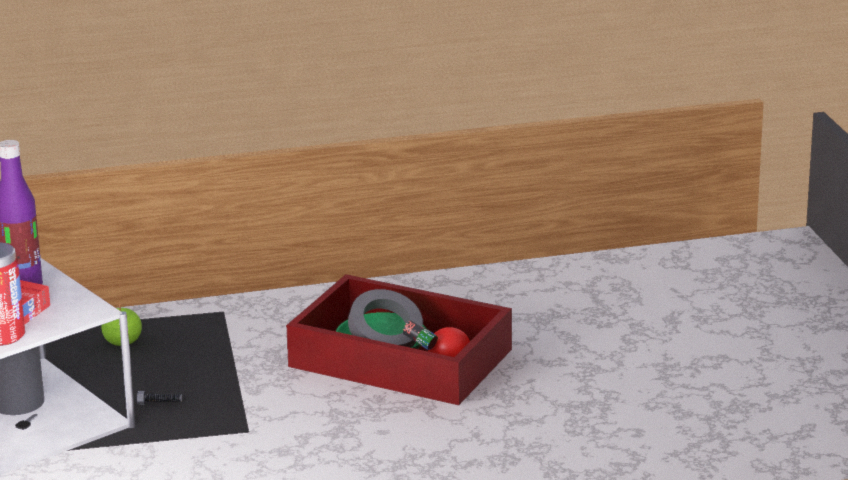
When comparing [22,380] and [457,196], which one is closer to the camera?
[22,380]

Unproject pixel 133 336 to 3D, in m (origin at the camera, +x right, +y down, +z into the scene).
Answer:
(-0.468, 0.156, 3.580)

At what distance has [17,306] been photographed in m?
3.182

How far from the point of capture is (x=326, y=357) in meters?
3.487

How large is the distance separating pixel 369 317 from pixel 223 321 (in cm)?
25.2

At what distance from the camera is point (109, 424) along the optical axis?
3.359 m

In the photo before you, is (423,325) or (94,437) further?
(423,325)

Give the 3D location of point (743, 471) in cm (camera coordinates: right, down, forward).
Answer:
(46.3, 33.6, 322.1)

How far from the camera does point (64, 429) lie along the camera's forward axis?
3.348 meters

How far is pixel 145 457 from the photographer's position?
10.771 ft

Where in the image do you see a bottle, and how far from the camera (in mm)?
[18, 214], 3297 mm

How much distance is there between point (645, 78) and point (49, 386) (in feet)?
12.526

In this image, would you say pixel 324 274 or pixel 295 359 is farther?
pixel 324 274

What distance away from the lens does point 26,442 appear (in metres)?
3.314

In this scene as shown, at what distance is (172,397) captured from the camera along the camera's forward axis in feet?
11.218

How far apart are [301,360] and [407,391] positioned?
0.615ft

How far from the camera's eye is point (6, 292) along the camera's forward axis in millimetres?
3159

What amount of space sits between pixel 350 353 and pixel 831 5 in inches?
177.07
